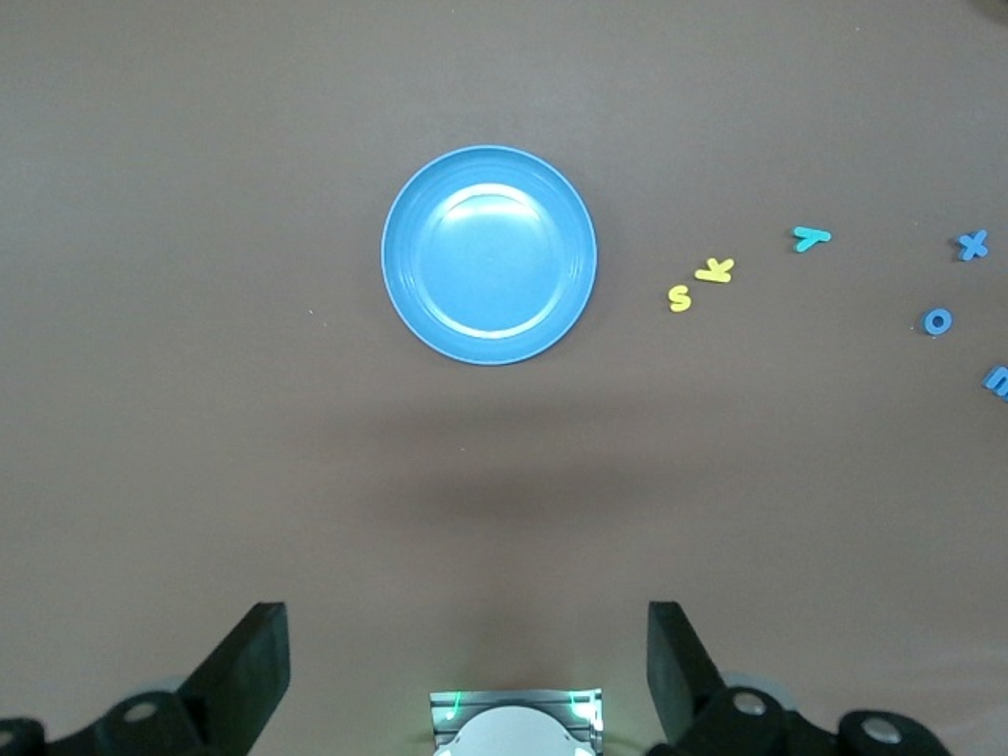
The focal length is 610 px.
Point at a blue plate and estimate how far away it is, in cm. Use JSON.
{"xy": [489, 243], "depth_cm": 57.4}
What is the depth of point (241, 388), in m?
0.62
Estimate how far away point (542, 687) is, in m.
0.69
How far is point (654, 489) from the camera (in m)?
0.63
